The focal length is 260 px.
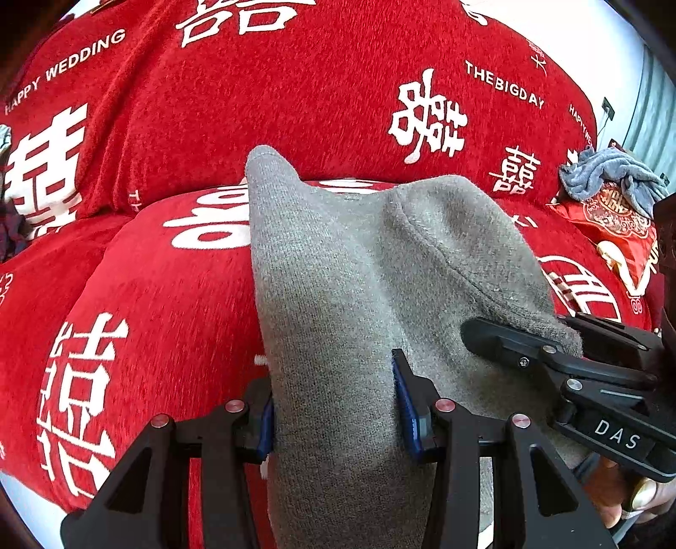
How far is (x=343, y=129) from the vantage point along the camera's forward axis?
0.388 meters

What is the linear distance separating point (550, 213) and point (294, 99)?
29.35 inches

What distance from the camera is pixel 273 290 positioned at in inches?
4.22

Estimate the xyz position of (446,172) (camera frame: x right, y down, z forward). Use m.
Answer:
(0.230, -0.251, 0.491)

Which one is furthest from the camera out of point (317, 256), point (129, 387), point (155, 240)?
point (155, 240)

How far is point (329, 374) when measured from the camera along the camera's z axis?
0.089 metres

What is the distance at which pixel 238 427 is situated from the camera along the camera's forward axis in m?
0.069

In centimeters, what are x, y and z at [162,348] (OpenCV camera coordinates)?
(-15.4, 5.2, 18.3)

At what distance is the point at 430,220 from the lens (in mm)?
185

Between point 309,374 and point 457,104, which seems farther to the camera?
point 457,104

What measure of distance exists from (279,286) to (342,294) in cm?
2.7

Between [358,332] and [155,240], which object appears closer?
[358,332]

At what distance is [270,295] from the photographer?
0.106 meters

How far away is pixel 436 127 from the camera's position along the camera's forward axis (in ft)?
1.370

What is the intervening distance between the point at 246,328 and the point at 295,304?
122mm

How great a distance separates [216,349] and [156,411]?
0.075 m

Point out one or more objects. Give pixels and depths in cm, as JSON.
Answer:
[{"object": "red sofa cover", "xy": [168, 295], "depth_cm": 22.2}]

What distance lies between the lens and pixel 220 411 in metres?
0.072
